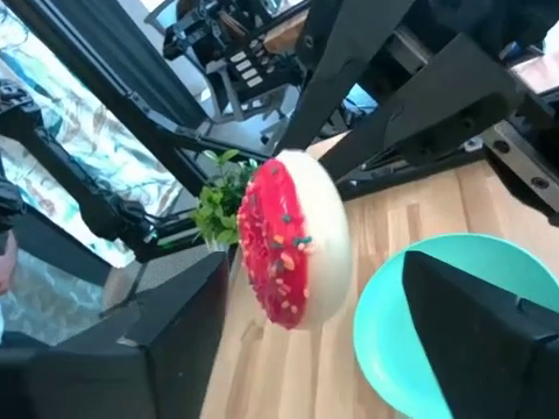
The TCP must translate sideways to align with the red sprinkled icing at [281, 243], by 1.2 centimeters left.
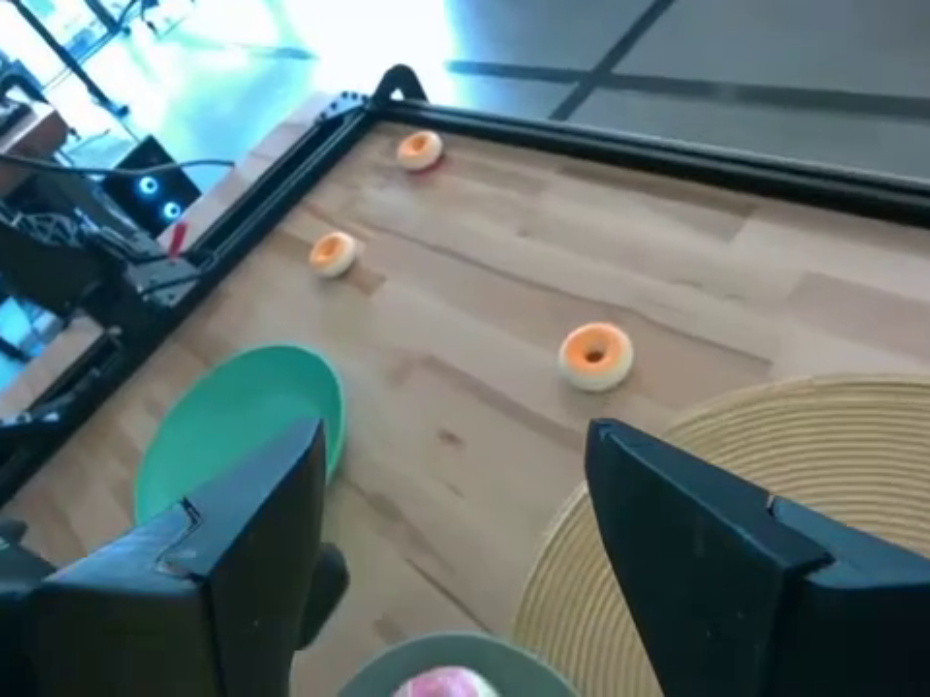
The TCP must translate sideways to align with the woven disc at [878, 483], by 22.8 centimeters right.
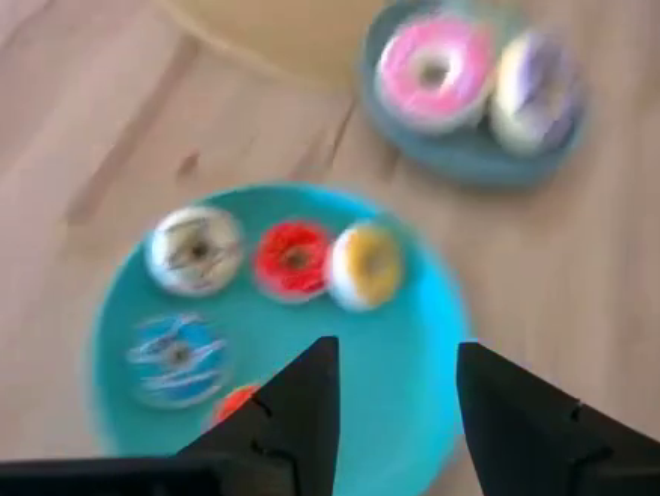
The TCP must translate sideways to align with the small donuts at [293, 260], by 5.4 centimeters left.
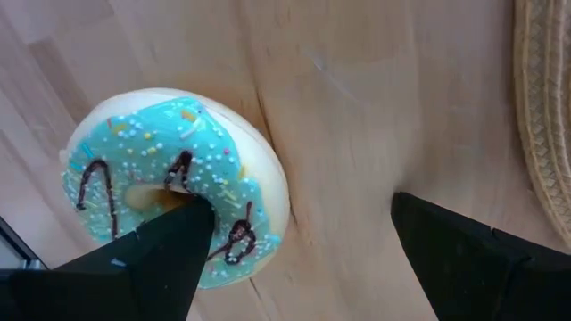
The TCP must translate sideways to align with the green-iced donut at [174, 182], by 4.3 centimeters left.
